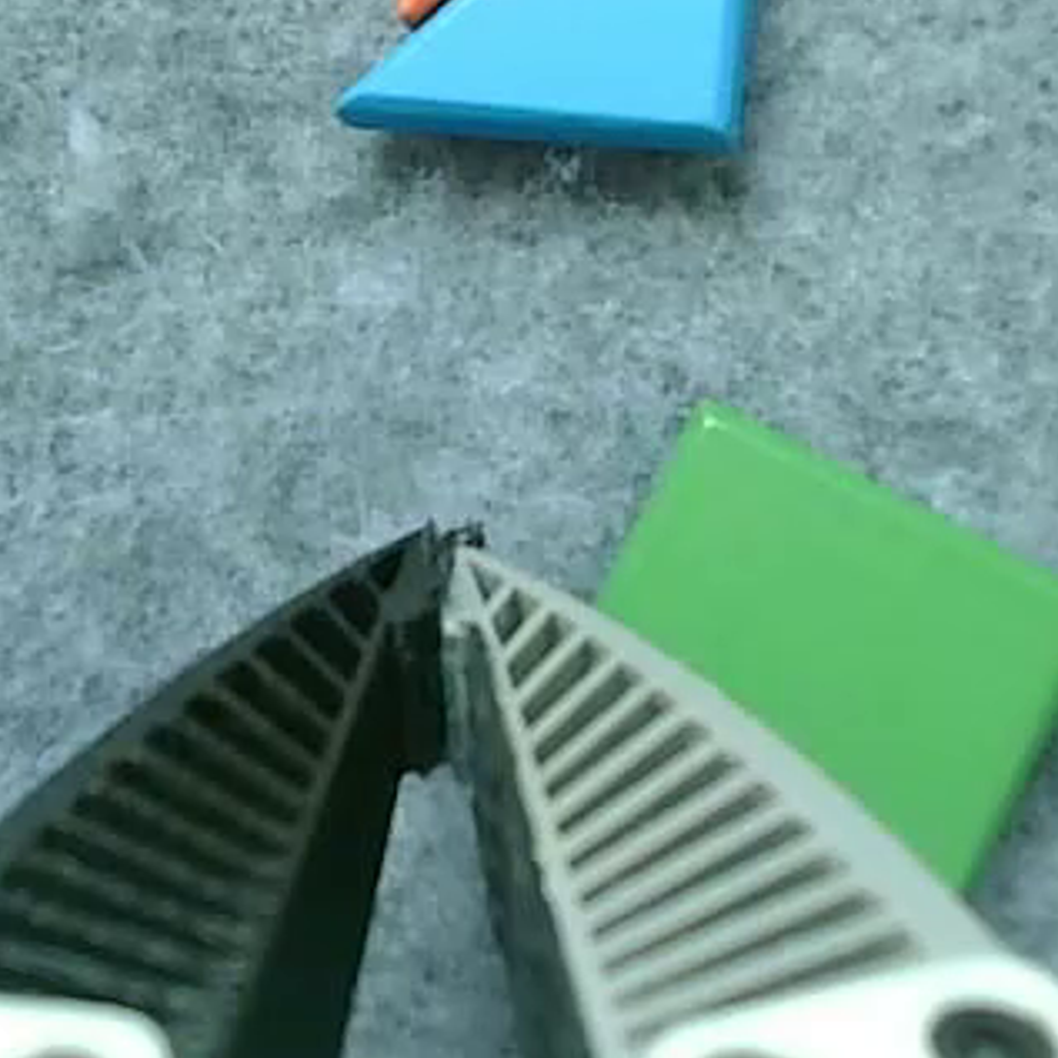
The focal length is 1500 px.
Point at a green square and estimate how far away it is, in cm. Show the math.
Pixel: (916, 655)
Opposite edges: (629, 534), (1038, 746)
Size in the image = √((1038 − 629)² + (746 − 534)²) = 461 px
Real size ≈ 3.5 cm
Depth = focal length × real size ÷ size in the image = 1500 × 3.5 ÷ 461 = 11.4 cm
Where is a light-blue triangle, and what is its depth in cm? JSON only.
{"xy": [605, 28], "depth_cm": 12.5}
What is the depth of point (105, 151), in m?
0.141
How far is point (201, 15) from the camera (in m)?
0.140
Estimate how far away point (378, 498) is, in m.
0.135
